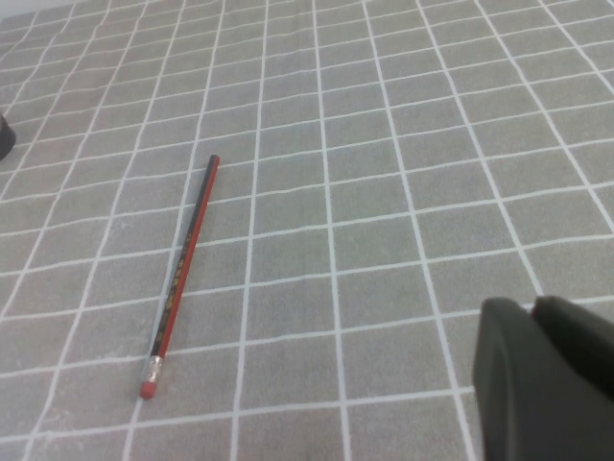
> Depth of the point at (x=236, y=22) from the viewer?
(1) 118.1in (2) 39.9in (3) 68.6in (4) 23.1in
4
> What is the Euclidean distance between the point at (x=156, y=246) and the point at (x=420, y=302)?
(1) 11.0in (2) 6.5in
2
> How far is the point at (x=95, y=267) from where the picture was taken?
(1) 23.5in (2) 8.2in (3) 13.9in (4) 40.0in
3
